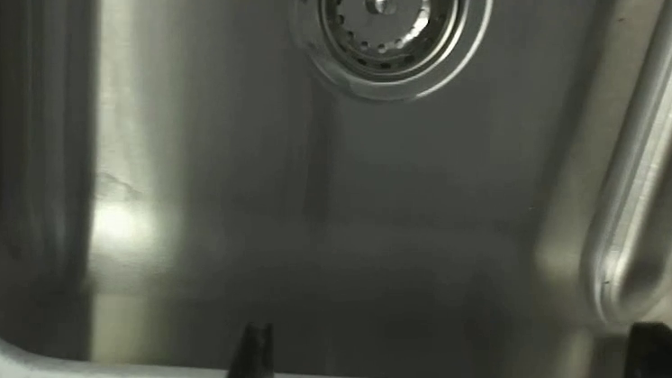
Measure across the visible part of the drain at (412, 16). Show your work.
True span ≈ 11.5 cm
Opposite edges: (295, 16), (487, 16)
Apparent span = 487 - 295 = 192 px
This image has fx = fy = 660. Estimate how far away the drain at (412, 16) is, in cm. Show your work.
Depth = focal length · true span / apparent span = 660 · 11.5 / 192 = 39.5 cm
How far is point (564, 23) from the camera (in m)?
0.400
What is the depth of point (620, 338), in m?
0.425
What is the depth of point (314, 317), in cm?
43.8
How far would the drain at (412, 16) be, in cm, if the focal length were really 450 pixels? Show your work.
Depth = focal length · true span / apparent span = 450 · 11.5 / 192 = 27.0 cm
